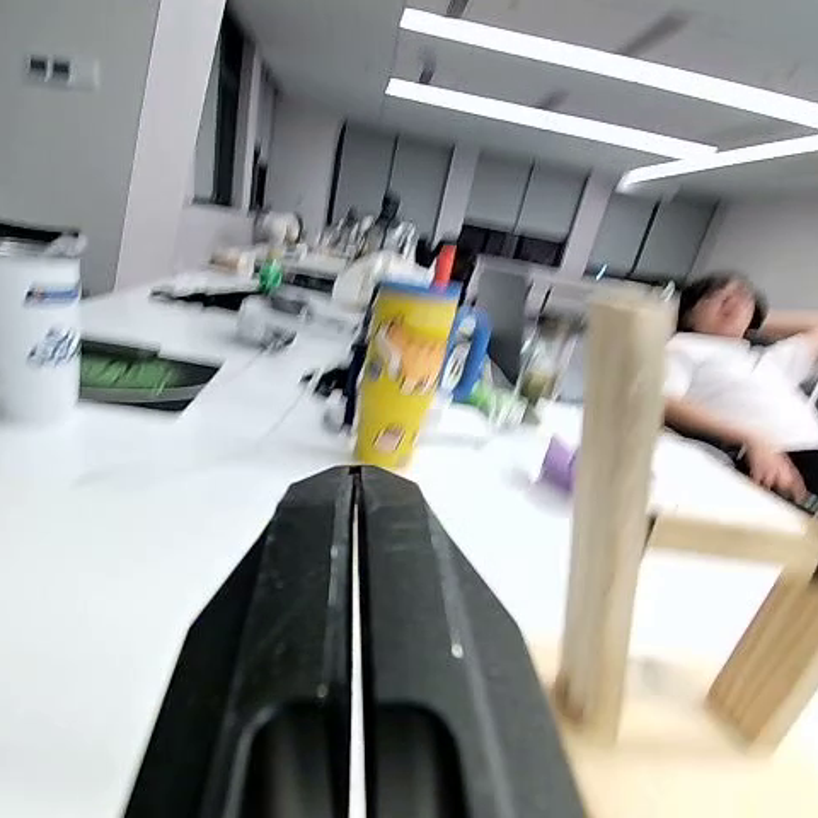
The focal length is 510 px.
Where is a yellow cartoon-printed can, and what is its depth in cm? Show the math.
Position in the image: (411, 316)
Edges: (365, 366), (439, 380)
Size in pixels = √((439 - 365)² + (380 - 366)²) = 75 px
Real size ≈ 7.7 cm
Distance from the camera = focal length × real size / size in pixels = 510 × 7.7 / 75 = 52.4 cm
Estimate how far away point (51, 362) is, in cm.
49.5
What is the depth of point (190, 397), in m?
0.666
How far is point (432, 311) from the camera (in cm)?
49.3
